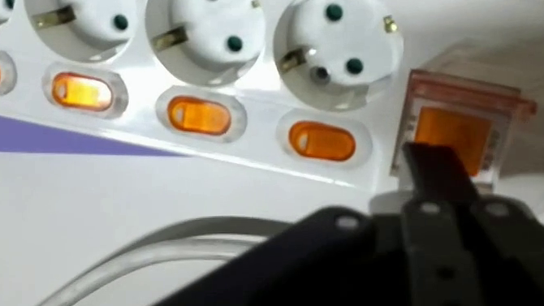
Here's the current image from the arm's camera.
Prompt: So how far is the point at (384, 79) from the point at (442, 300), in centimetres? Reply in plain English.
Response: The distance of the point at (384, 79) from the point at (442, 300) is about 10.9 centimetres.

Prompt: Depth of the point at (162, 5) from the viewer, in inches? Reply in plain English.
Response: The estimated depth of the point at (162, 5) from the camera is 7.7 inches.

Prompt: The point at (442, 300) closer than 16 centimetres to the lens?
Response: Yes

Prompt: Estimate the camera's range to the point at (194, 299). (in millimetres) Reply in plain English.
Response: The distance between the lens and the point at (194, 299) is 99 millimetres.

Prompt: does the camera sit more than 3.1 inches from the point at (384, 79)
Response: Yes

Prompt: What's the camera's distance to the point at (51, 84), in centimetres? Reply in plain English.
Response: The z-distance from the camera to the point at (51, 84) is 21.0 centimetres.

